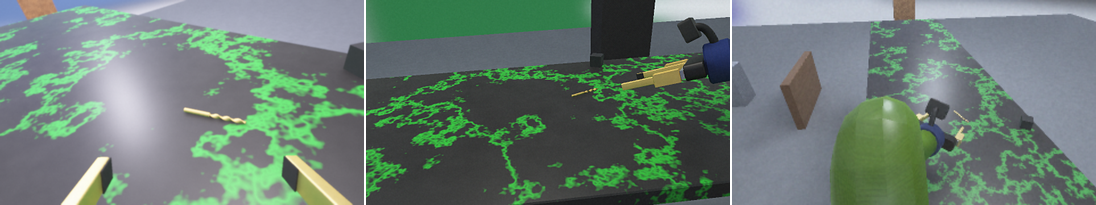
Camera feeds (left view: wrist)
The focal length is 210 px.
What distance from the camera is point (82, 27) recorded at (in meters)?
0.798

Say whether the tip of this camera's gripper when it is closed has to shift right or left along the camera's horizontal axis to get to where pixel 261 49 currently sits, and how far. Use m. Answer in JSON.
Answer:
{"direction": "right", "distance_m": 0.134}

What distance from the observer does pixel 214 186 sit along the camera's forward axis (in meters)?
0.178

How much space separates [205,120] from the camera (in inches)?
9.80

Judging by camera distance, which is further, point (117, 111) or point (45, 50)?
point (45, 50)

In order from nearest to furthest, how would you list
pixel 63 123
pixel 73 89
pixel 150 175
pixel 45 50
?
pixel 150 175, pixel 63 123, pixel 73 89, pixel 45 50

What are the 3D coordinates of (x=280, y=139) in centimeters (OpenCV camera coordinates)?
(9.5, 3.6, 20.8)

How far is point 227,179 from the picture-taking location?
0.595 feet

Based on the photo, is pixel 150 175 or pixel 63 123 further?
pixel 63 123

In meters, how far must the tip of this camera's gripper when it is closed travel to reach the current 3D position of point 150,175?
0.084

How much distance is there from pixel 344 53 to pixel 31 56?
70.2cm

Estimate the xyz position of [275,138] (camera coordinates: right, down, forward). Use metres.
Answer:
(0.091, 0.035, 0.210)

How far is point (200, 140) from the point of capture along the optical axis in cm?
22.4

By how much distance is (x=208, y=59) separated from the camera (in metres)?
0.387

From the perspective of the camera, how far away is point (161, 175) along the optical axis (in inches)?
7.68

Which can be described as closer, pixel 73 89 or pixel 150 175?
pixel 150 175

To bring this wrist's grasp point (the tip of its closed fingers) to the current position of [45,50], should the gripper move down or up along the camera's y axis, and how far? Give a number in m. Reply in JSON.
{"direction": "up", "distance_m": 0.183}

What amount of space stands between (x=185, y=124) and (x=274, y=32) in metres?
2.689

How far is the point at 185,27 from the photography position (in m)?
0.578

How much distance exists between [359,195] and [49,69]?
54.5cm

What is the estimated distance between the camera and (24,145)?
0.865 ft

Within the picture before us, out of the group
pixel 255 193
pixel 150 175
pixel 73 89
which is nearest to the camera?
pixel 255 193

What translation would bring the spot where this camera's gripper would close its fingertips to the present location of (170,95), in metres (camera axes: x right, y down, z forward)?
(-0.026, -0.048, 0.178)

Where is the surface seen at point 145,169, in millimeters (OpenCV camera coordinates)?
(-35, 63, 204)

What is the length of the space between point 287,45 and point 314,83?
13.2 cm

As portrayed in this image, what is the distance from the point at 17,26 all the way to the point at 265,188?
1319 millimetres

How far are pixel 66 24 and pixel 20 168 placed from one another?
83.7 centimetres
